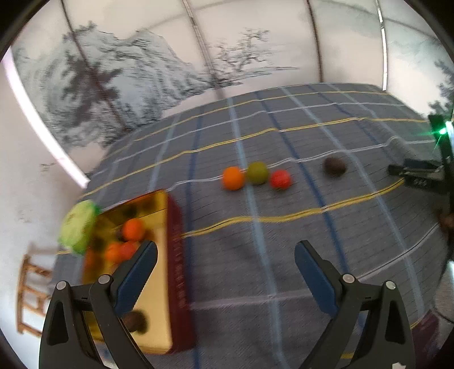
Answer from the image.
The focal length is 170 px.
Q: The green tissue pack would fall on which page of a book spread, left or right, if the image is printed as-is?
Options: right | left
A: left
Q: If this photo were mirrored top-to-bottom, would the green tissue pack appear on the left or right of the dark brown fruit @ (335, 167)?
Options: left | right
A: left
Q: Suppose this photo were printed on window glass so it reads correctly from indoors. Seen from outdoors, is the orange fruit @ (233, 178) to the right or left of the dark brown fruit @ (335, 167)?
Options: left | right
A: right
